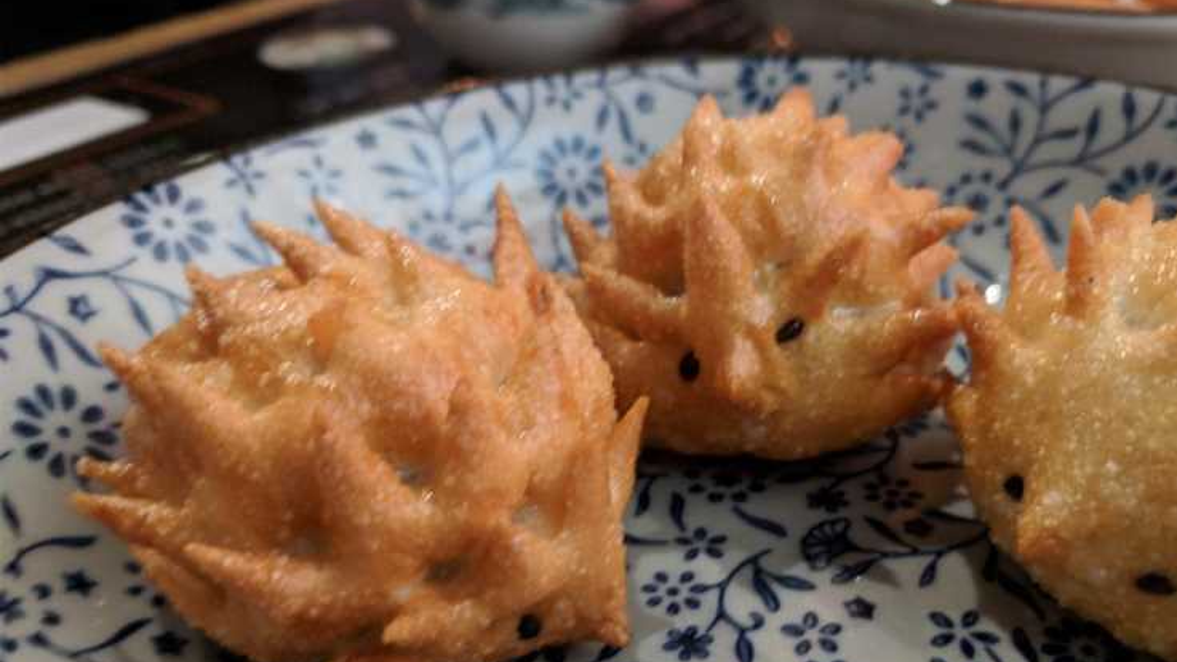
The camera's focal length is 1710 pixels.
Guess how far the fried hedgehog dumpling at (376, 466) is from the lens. Approximately 6.9 inches.
